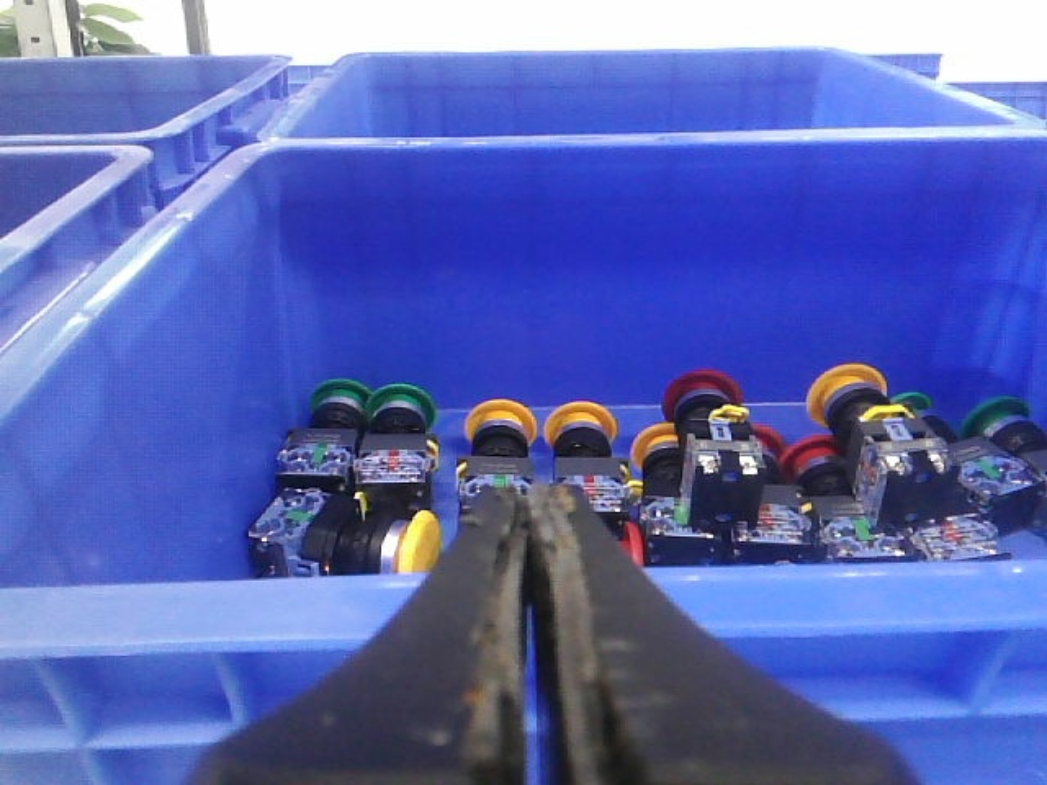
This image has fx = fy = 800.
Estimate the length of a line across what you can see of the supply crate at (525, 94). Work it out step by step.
Physical size ≈ 41.0 cm
Edges: (298, 96), (939, 89)
Size in pixels = √((939 - 298)² + (96 - 89)²) = 641 px
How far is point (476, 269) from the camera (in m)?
0.429
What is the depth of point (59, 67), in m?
0.676
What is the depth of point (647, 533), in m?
0.351
